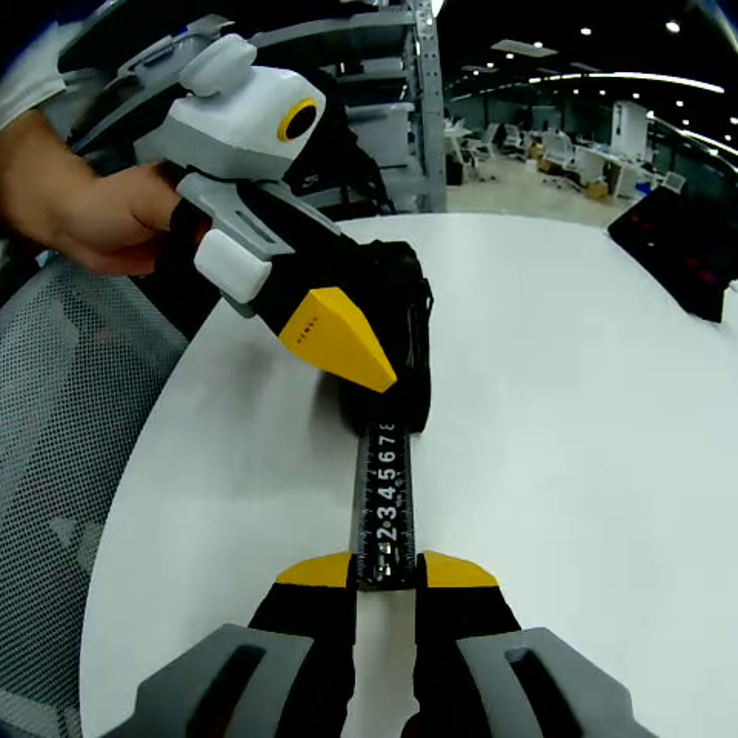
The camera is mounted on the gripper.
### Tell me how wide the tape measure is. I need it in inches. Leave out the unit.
0.8

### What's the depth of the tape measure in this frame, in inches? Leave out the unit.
5.1

